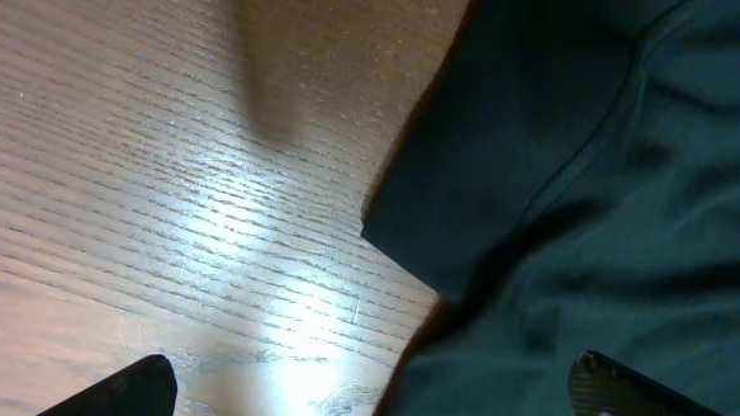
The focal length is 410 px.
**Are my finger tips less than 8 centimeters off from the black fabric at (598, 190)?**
Nope

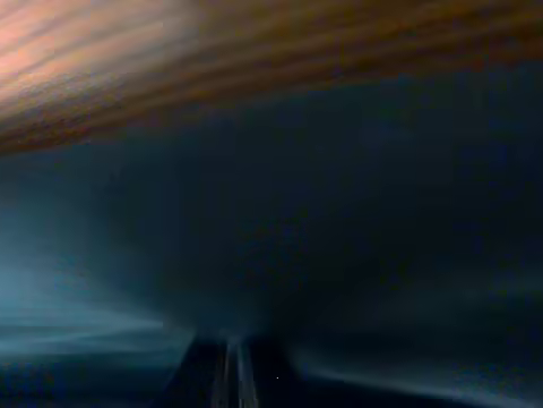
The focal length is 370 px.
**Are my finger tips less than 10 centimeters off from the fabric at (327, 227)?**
Yep

